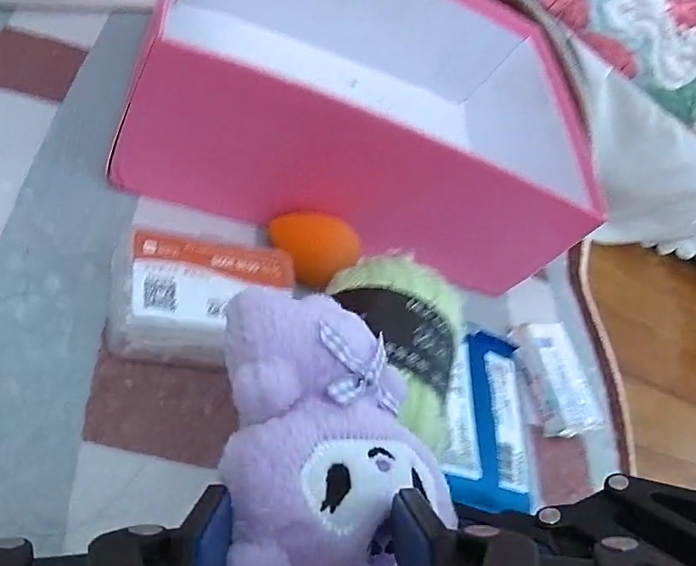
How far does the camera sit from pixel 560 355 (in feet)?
1.37

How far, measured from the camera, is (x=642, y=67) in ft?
1.55

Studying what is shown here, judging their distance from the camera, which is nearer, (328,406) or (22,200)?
(328,406)

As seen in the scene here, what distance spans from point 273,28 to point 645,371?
0.43 metres

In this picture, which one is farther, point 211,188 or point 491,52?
point 491,52

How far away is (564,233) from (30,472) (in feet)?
1.06

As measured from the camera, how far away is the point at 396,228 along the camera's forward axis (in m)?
0.38

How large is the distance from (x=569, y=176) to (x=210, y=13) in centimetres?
29.1

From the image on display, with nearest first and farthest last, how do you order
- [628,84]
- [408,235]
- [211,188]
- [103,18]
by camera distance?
[211,188] < [408,235] < [103,18] < [628,84]

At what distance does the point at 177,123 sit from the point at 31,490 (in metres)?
0.18

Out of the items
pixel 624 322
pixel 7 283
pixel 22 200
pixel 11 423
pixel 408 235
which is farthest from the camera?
pixel 624 322

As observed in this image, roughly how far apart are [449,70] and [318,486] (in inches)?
17.89

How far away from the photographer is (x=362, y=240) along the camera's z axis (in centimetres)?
38.4

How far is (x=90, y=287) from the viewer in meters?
0.29

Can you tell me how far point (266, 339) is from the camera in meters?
0.16

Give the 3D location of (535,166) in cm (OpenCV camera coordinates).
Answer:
(13.7, -8.7, 44.6)

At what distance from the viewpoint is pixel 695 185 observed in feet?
1.73

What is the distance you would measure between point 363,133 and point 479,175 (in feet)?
0.23

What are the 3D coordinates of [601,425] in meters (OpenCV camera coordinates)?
(0.189, 0.101, 0.435)

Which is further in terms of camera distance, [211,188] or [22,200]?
[211,188]

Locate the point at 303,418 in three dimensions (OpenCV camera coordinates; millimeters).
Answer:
(-11, 32, 149)

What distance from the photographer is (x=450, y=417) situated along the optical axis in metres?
0.34

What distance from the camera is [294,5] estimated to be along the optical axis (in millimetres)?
455
